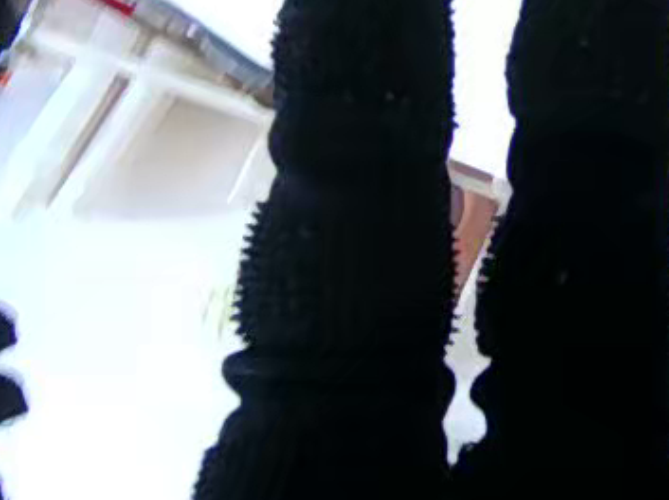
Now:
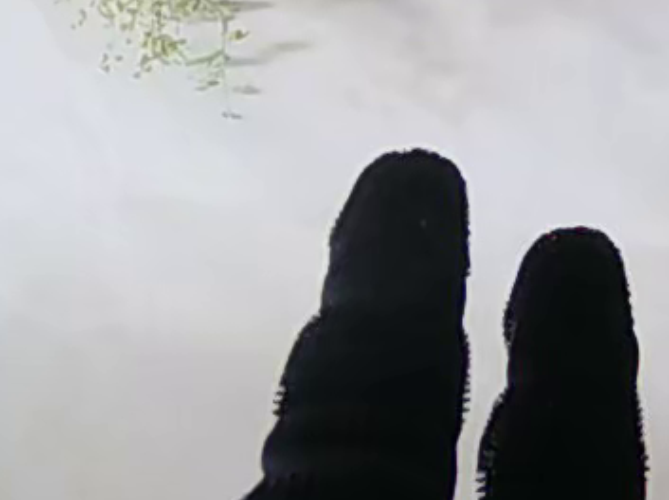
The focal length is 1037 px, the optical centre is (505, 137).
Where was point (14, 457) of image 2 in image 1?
out of view
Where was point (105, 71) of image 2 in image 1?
out of view
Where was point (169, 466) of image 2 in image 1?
out of view
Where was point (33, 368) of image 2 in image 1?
out of view
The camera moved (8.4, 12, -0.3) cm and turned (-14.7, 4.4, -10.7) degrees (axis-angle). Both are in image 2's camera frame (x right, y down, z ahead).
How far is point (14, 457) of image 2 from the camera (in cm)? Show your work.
In image 1: out of view, so can't triangulate
Estimated depth ≈ 71.6 cm
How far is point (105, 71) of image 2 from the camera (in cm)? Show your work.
In image 1: out of view, so can't triangulate
Estimated depth ≈ 77.7 cm
